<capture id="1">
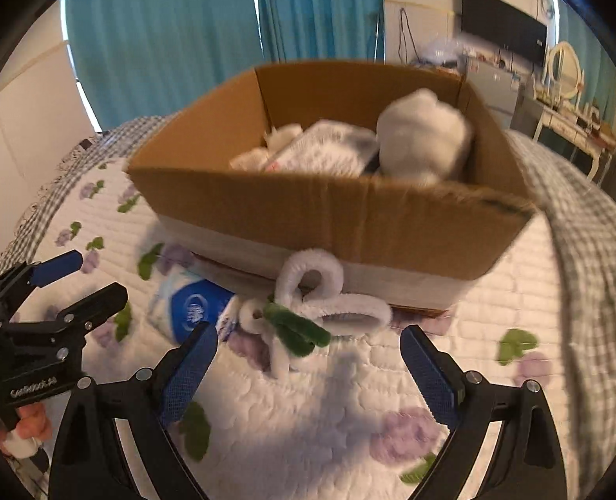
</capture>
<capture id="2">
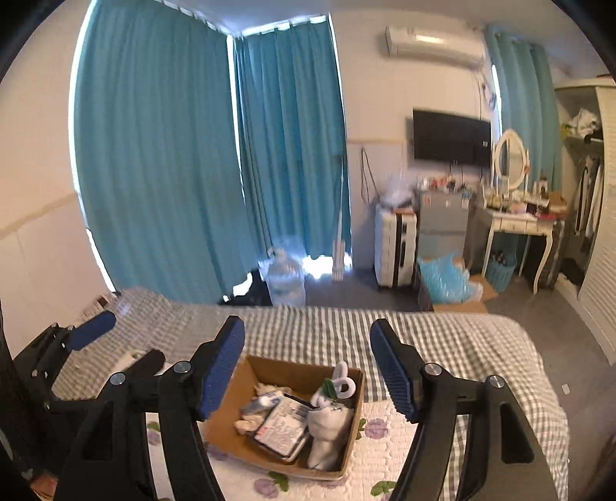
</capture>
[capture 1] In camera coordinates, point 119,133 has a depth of 50.8 cm.
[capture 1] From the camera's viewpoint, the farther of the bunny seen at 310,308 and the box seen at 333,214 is the bunny.
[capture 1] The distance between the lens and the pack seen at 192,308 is 14.9 cm.
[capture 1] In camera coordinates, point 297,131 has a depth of 22.7 cm.
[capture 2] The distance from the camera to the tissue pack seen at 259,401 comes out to 33.5 cm.
